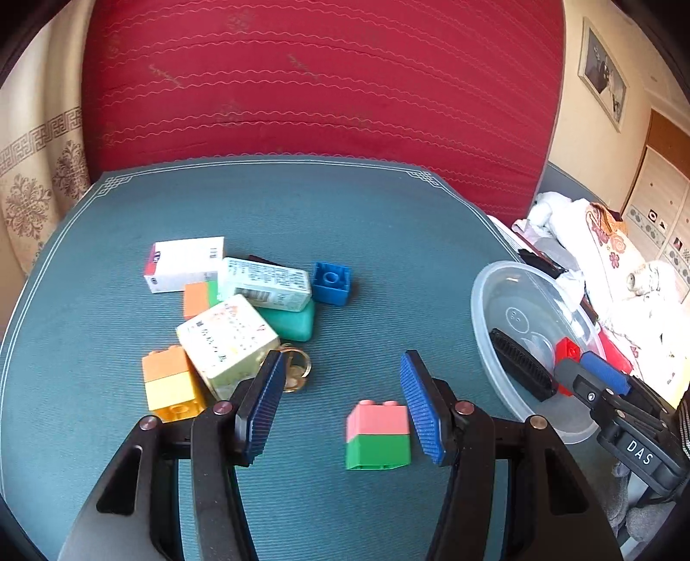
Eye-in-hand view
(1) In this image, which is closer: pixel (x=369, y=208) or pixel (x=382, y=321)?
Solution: pixel (x=382, y=321)
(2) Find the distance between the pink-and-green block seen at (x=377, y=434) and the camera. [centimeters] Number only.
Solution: 13.2
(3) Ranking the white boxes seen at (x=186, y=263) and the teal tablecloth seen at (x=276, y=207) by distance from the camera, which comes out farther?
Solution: teal tablecloth
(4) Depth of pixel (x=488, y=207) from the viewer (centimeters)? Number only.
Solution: 86.3
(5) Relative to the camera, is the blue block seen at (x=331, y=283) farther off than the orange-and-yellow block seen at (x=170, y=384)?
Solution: Yes.
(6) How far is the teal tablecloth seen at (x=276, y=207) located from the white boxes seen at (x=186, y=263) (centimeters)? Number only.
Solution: 16.4
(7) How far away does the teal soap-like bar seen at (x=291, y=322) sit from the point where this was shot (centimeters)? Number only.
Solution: 19.5
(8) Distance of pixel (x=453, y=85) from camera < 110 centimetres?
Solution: Yes.
